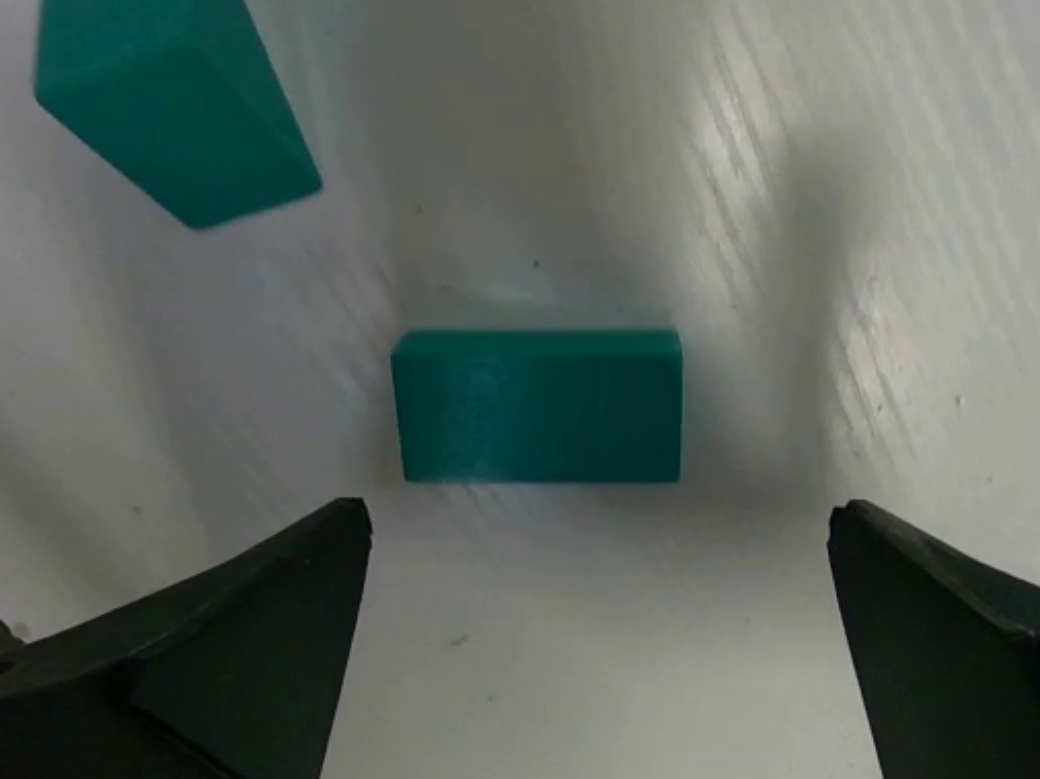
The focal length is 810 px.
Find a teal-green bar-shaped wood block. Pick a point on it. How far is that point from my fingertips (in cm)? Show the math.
Where the fingertips would meet: at (597, 518), depth ~ 14.9 cm
Teal-green bar-shaped wood block: at (153, 60), depth ~ 10.9 cm
Ahead = object depth - fingertip depth = 10.9 - 14.9 = -4.0 cm
Right of the fingertips ~ -6.0 cm
Down from the fingertips ~ -6.8 cm
Straight-line distance = sqrt(ahead**2 + right**2 + down**2) = sqrt((-4.0)**2 + (-6.0)**2 + (-6.8)**2) = 9.9 cm
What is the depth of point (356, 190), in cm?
13.7
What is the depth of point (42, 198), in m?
0.138
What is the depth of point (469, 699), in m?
0.180
